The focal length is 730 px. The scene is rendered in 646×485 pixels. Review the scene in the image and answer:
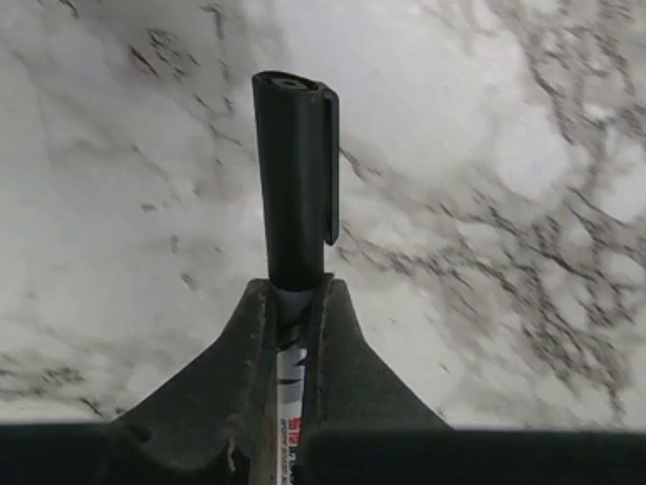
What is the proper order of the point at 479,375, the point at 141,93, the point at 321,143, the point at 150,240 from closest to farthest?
the point at 321,143 → the point at 141,93 → the point at 150,240 → the point at 479,375

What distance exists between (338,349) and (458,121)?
0.12 m

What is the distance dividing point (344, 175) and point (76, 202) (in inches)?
2.76

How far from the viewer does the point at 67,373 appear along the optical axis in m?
0.20

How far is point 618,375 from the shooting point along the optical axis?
28.1 centimetres

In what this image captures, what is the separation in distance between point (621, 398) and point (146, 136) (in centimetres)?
21.6

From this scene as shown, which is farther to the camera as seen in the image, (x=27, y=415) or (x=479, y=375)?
(x=479, y=375)

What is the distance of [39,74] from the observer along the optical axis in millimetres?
162

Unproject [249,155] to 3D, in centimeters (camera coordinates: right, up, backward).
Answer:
(-1.9, 2.3, -18.7)

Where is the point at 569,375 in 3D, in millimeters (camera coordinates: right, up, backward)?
(92, -49, -272)

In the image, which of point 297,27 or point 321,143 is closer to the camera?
point 321,143

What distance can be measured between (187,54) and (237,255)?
59mm

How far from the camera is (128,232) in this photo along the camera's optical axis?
189 millimetres

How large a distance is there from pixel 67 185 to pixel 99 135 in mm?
15

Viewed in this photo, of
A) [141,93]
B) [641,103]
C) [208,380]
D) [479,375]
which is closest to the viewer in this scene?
[208,380]

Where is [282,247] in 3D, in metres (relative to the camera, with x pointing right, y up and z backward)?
(-0.007, -0.001, -0.133)

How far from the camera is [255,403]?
8.6cm

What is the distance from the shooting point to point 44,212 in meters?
0.18

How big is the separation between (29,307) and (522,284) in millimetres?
151

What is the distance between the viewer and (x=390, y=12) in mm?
178

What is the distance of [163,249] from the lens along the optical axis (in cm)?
19.4

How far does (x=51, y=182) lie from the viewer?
0.18 meters

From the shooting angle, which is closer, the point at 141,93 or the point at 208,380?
the point at 208,380
